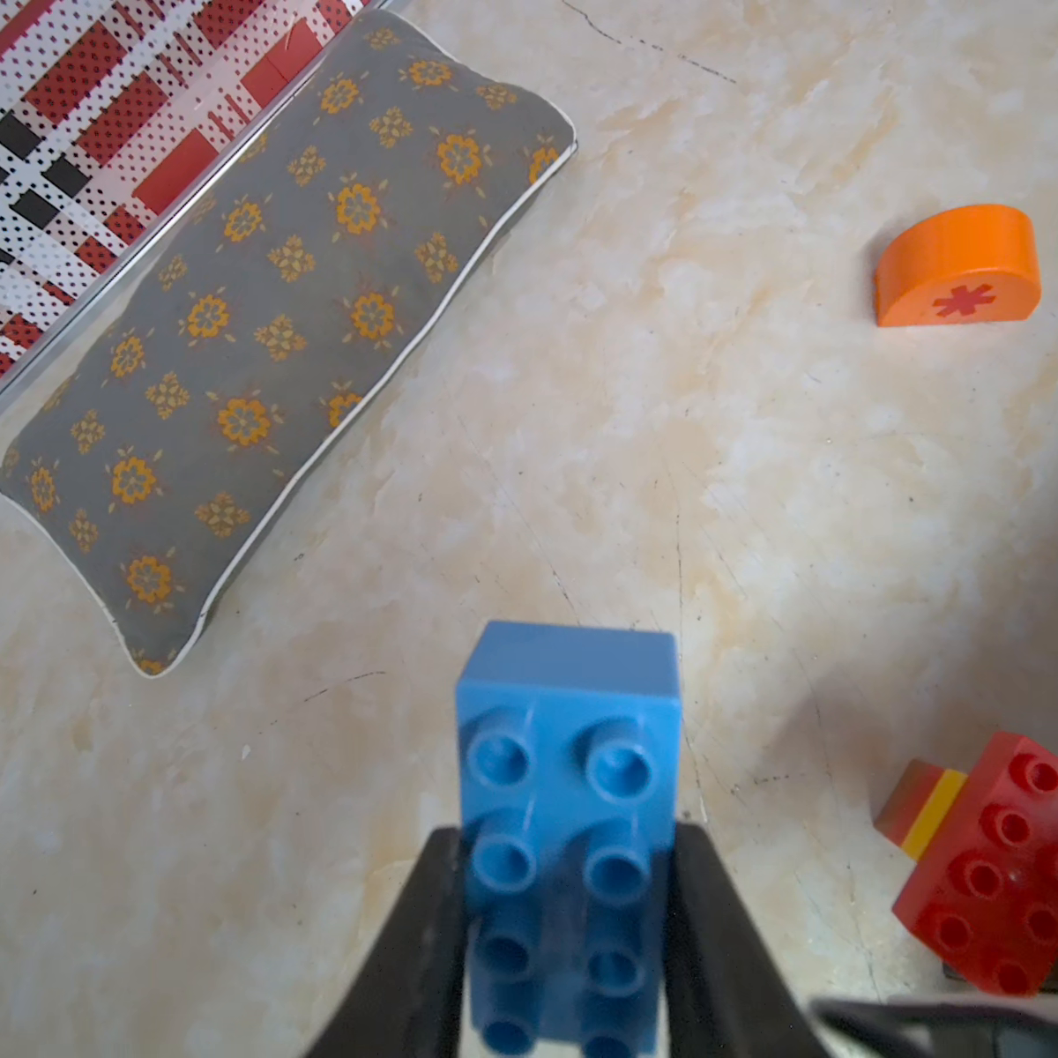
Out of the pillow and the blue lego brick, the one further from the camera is the pillow.
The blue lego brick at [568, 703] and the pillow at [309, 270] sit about 311 millimetres from each other.
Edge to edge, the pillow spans 151 millimetres.
